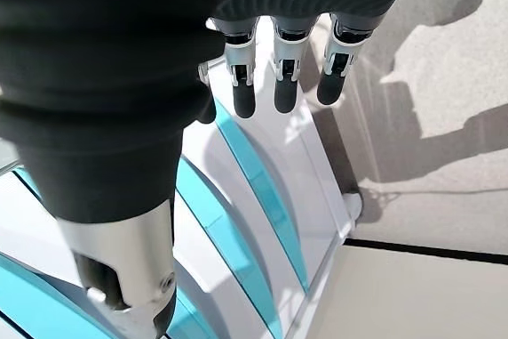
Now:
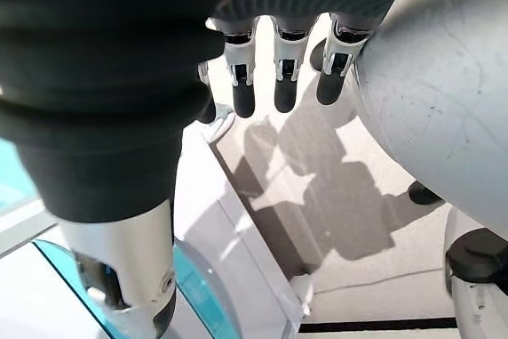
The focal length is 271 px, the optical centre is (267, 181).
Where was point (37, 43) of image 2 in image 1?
on the gripper
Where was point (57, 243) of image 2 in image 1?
hidden
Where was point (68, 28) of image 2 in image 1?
on the gripper
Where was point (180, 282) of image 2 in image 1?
[247, 178]
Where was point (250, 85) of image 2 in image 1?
on the gripper
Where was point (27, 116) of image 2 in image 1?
on the gripper
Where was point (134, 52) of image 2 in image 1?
on the gripper
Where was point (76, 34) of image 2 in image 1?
on the gripper
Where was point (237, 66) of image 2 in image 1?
on the gripper
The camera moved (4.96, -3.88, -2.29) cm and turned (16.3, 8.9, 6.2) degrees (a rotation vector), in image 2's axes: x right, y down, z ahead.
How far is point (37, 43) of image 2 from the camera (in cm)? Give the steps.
Same point in image 1: it moves with the camera, so can't triangulate
Depth by eye ≈ 4.1 cm
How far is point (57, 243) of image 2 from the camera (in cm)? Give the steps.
Same point in image 1: hidden, so can't triangulate
Depth by eye ≈ 35.8 cm
